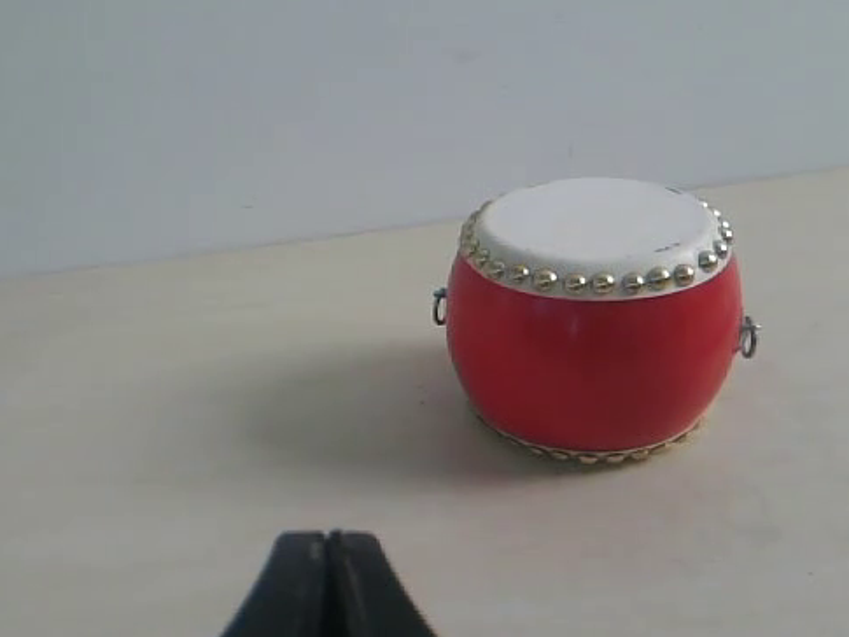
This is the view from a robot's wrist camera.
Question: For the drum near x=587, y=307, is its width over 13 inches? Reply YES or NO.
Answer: NO

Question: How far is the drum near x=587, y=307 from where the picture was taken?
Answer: 0.366 metres

